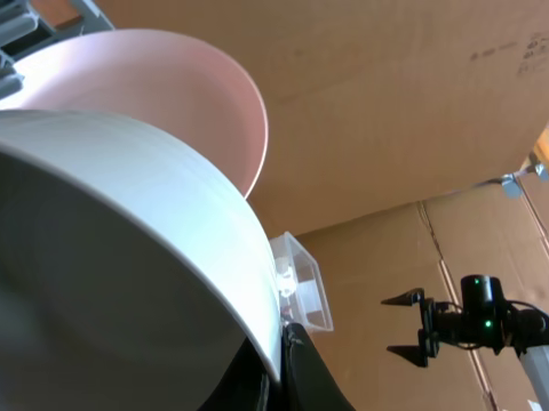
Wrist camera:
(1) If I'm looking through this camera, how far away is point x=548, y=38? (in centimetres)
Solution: It's about 63.8 centimetres away.
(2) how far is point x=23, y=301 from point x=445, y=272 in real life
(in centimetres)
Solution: Straight line: 123.6 centimetres.
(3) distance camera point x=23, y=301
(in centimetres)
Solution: 12.0 centimetres, roughly.
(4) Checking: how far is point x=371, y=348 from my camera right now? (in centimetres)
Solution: About 115.6 centimetres from the camera.
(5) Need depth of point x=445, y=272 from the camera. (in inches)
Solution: It's 46.1 inches away.
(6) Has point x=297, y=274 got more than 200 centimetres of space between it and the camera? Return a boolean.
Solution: False
